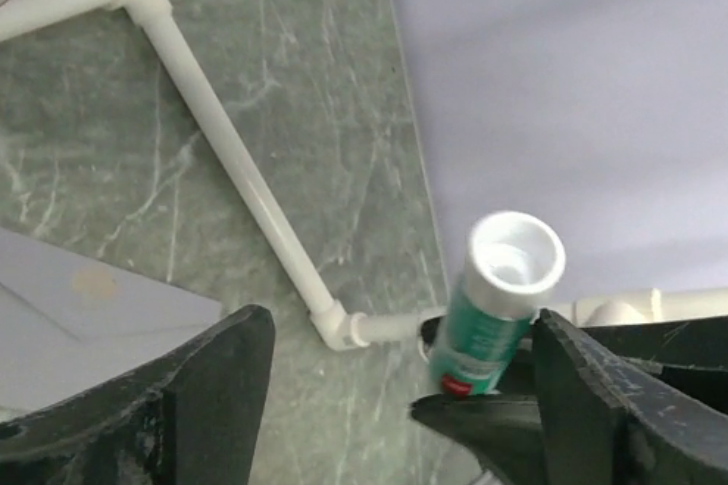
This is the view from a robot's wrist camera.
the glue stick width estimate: 19 mm.
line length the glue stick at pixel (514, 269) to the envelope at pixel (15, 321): 400 mm.
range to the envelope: 410 mm.
